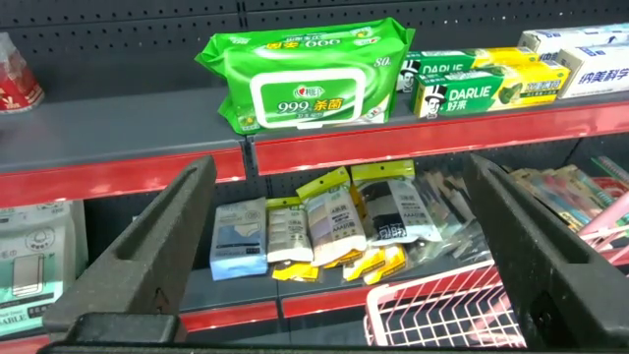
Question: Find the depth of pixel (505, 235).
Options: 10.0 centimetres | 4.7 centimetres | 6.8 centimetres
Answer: 10.0 centimetres

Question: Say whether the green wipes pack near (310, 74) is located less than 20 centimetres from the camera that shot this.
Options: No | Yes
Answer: No

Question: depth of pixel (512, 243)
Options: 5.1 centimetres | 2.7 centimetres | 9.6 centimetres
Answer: 9.6 centimetres

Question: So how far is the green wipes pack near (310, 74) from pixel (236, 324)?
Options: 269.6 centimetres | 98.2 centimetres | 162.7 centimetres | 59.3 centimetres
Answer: 59.3 centimetres

